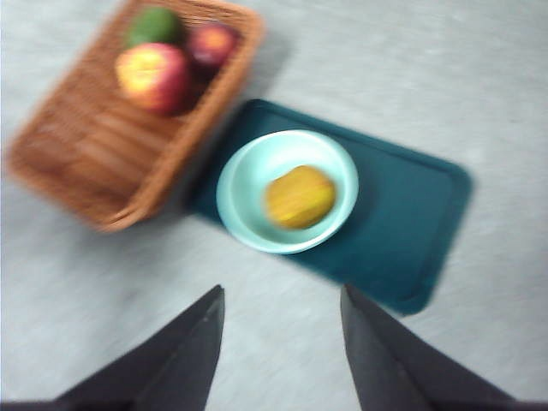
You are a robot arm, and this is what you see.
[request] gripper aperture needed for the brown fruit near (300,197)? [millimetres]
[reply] Approximately 68 mm.
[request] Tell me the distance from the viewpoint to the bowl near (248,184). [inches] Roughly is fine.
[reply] 15 in, roughly.
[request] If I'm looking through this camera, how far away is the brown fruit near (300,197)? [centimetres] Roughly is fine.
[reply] It's about 35 cm away.
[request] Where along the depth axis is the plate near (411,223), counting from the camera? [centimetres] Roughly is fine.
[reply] Maybe 37 cm.
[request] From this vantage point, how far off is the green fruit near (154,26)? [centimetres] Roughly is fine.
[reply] It's roughly 44 cm from the lens.
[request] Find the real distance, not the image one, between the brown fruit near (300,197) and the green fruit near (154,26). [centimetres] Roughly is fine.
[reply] About 27 cm, straight-line.
